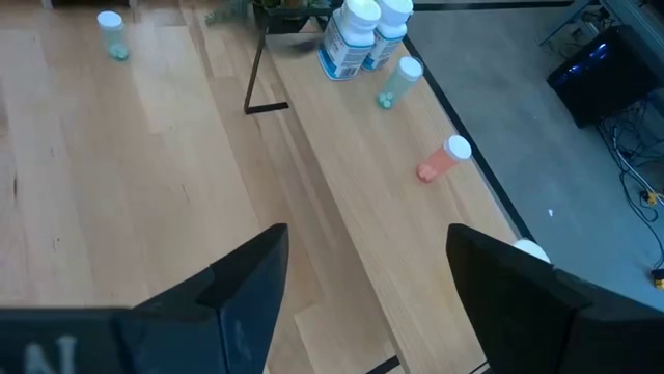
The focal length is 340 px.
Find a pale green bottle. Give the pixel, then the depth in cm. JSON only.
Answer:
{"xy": [399, 80], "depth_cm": 35.8}

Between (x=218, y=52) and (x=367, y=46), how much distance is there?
0.964 ft

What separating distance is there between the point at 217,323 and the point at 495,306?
6.3 cm

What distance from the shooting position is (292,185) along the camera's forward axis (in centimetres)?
48.2

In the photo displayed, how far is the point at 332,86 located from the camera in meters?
0.39

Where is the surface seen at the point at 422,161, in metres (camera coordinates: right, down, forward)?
(0.106, -0.024, 0.382)

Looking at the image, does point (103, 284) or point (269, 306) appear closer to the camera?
point (269, 306)

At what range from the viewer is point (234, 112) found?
501mm

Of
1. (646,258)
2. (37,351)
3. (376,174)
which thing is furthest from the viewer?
(646,258)

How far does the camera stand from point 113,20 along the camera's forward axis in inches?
16.63

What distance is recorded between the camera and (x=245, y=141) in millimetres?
487

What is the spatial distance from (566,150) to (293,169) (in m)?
2.51

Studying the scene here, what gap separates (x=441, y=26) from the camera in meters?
2.43

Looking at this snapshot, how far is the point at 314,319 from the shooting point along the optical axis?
16.27 inches

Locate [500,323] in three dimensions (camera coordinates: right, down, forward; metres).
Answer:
(0.040, 0.033, 0.078)

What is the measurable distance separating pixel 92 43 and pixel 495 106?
91.21 inches

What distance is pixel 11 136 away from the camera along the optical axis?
38.6 cm

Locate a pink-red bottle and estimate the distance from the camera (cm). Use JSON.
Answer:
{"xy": [444, 159], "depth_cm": 33.6}

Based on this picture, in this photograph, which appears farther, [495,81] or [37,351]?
[495,81]
